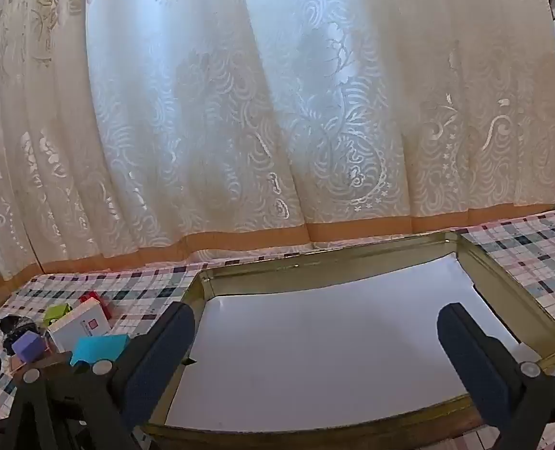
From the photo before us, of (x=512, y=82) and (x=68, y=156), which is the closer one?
(x=512, y=82)

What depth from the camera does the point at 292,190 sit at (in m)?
0.398

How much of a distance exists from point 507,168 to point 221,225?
0.449m

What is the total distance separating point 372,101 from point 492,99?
0.180m

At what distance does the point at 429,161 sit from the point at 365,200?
108mm

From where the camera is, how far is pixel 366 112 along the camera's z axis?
1.105 feet

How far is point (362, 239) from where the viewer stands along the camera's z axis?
41.1cm

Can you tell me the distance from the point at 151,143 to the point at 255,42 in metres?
0.207

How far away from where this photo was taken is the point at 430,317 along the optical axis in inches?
9.21

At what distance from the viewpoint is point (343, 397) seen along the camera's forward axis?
0.184 m

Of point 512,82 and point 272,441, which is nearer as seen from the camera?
point 272,441

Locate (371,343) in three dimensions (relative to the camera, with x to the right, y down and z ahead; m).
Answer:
(0.077, 0.102, 0.227)

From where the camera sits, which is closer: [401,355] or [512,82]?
[401,355]

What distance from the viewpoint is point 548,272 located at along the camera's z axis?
0.767 ft

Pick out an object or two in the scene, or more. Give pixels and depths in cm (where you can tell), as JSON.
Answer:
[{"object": "blue brick", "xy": [97, 347], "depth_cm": 23.3}, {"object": "gold tin", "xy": [311, 443], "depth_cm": 12.4}, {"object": "purple block", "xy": [29, 345]}]

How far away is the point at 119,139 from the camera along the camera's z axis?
0.368 metres

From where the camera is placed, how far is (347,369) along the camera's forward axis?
0.208 m

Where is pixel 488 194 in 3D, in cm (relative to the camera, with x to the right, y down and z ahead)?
(31.7, -4.6, 36.2)
